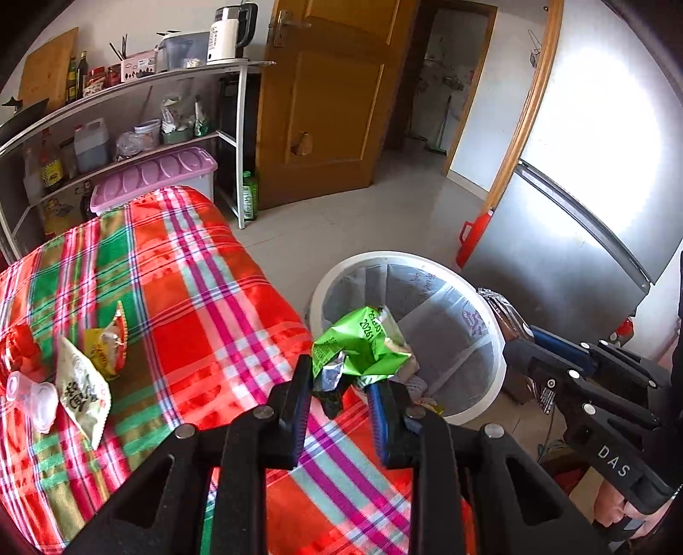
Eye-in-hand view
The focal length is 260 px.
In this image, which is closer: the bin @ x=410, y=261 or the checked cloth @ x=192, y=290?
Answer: checked cloth
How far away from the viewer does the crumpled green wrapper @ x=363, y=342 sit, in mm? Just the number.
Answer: 92
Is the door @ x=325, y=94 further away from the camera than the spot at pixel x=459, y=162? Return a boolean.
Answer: False
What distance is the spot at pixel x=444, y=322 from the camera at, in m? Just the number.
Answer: 0.369
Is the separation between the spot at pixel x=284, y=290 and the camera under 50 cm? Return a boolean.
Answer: False
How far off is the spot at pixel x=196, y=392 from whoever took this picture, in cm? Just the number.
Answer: 14.3
